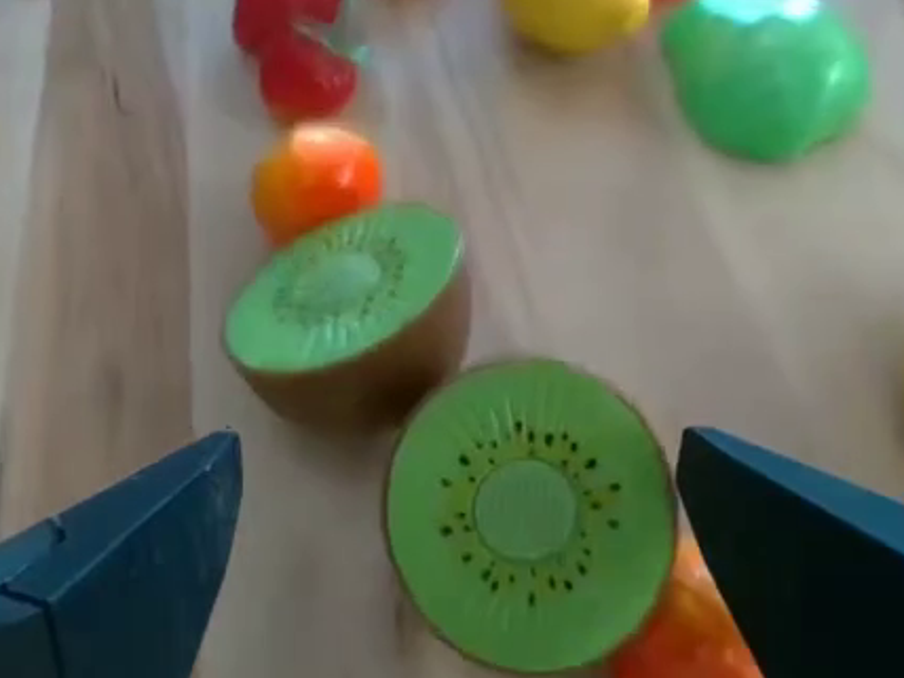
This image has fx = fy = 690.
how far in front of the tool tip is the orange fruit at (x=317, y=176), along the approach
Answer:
6.4 centimetres
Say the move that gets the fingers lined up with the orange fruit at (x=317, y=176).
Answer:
3.1 centimetres left, then 3.5 centimetres up
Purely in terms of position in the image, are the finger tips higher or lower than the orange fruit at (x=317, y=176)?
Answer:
lower
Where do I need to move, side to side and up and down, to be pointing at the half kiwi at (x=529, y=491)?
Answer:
0.9 centimetres right, then 0.8 centimetres down
